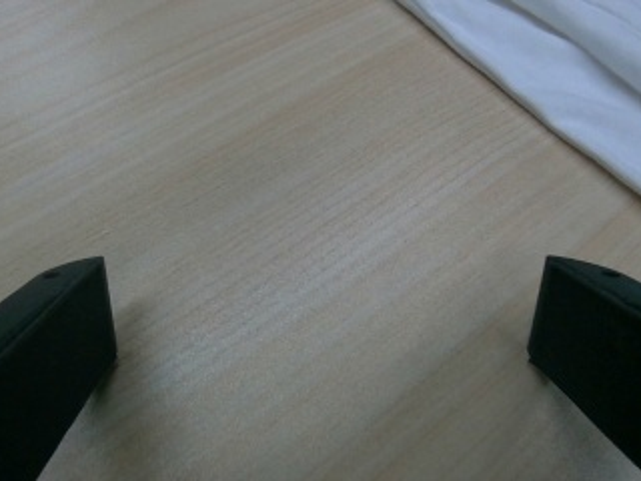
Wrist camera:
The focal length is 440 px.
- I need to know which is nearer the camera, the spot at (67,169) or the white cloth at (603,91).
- the spot at (67,169)
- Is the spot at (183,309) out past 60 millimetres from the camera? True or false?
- true
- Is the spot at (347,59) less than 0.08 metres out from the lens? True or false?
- false
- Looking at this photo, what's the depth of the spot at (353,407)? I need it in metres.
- 0.093 metres
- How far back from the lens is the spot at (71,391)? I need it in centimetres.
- 6.8 centimetres
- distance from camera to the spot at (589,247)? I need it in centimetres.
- 11.6 centimetres
